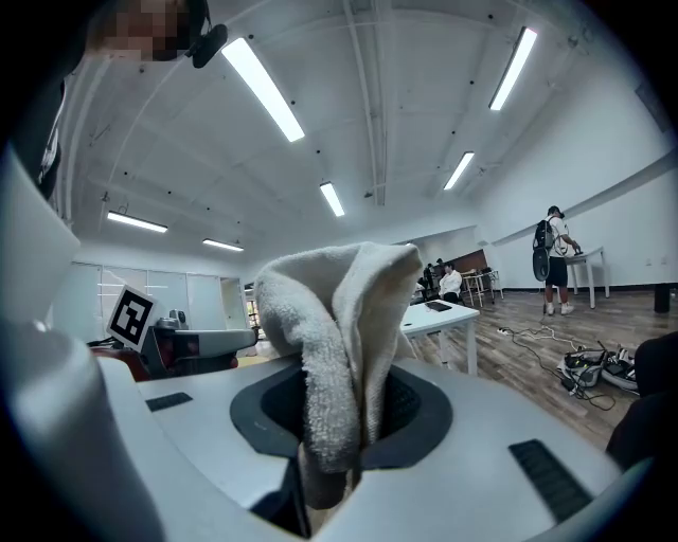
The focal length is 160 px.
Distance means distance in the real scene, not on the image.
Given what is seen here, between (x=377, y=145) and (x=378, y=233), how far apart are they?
240.5cm

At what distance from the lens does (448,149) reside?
2496mm

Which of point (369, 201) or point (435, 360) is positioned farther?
point (369, 201)

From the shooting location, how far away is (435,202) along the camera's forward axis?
416.3 cm

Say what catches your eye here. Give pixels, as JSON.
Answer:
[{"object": "cloth", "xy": [334, 339]}]

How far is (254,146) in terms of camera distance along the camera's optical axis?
6.816 feet

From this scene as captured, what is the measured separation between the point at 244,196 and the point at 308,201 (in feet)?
5.32

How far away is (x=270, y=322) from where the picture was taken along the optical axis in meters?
0.10

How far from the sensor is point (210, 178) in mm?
2349

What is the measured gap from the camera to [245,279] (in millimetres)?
5367

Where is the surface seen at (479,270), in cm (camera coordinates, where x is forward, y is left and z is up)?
(307.5, -322.0, 5.0)

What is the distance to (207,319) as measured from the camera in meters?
3.67

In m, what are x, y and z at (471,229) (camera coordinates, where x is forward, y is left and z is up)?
(4.249, -4.204, 1.408)

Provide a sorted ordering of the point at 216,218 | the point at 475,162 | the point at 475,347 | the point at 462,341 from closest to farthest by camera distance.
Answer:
the point at 475,347, the point at 462,341, the point at 475,162, the point at 216,218

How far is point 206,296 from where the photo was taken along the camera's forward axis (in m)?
3.79

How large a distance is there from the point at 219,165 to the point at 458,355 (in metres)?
4.77

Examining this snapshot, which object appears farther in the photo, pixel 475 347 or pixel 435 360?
pixel 435 360

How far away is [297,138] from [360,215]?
336.9 centimetres
